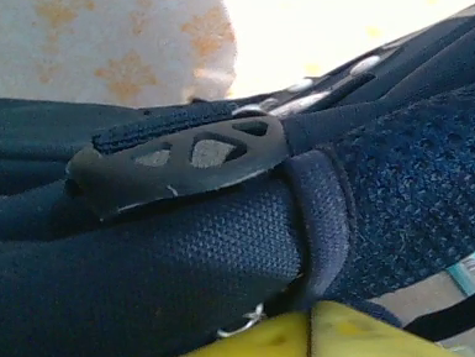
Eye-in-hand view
In the wrist camera view, aligning the jaws with the bag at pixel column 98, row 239 takes a move of 0.033 meters to the left and 0.028 meters up.
From the viewpoint of this photo, the bag is 0.074 meters away.
